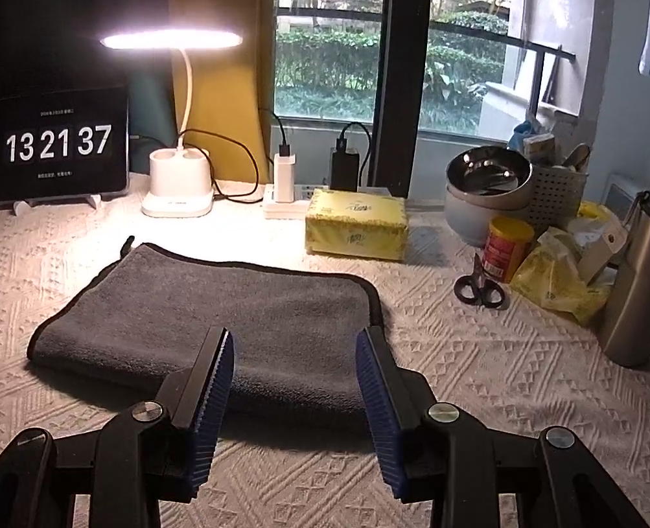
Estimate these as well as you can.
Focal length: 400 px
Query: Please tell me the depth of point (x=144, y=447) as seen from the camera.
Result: In this image, the depth of point (x=144, y=447) is roughly 66 millimeters.
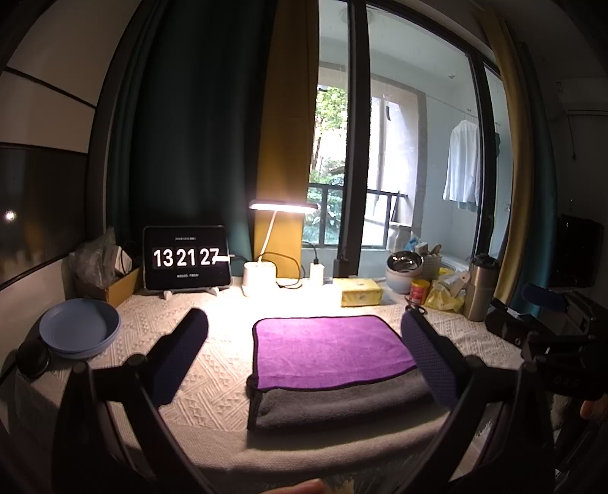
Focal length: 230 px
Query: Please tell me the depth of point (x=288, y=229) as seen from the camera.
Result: In this image, the depth of point (x=288, y=229) is roughly 660 millimeters.
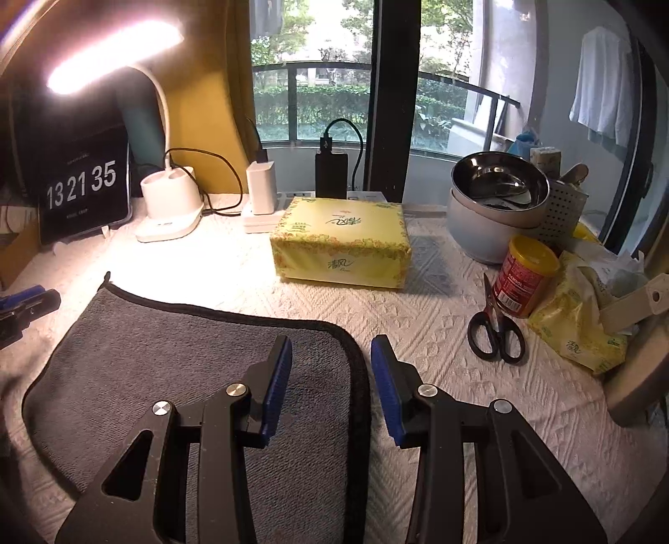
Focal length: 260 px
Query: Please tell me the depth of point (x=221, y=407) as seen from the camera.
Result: In this image, the depth of point (x=221, y=407) is roughly 64 millimeters.
